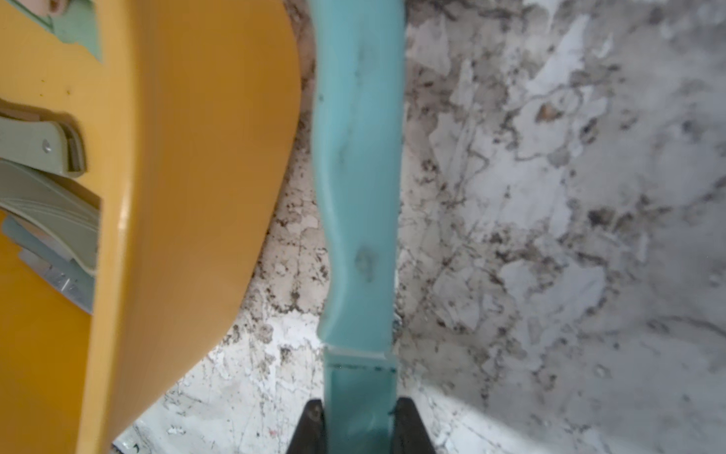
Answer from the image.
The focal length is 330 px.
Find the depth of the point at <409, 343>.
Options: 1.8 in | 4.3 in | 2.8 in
4.3 in
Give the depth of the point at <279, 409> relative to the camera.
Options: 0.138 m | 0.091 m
0.138 m
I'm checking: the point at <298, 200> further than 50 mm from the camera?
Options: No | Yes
Yes
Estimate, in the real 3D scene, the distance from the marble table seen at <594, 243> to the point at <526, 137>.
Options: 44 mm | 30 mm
30 mm
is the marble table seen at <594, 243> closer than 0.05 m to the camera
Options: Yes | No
No
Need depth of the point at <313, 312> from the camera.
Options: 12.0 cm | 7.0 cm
12.0 cm
